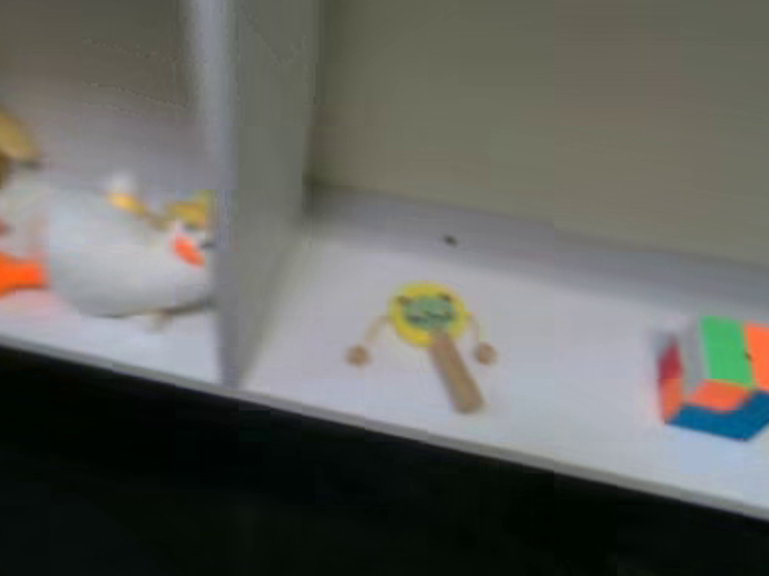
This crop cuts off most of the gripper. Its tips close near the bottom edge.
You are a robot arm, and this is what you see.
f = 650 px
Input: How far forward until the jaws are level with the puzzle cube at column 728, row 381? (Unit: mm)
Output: 234 mm
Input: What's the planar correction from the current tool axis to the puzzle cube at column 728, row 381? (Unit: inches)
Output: Right by 9 in / down by 4 in
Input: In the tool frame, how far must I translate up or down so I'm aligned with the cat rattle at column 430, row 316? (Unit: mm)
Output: Down by 104 mm
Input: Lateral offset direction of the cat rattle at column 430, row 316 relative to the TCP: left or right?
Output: Right
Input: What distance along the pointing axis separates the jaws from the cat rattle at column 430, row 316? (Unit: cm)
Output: 32 cm
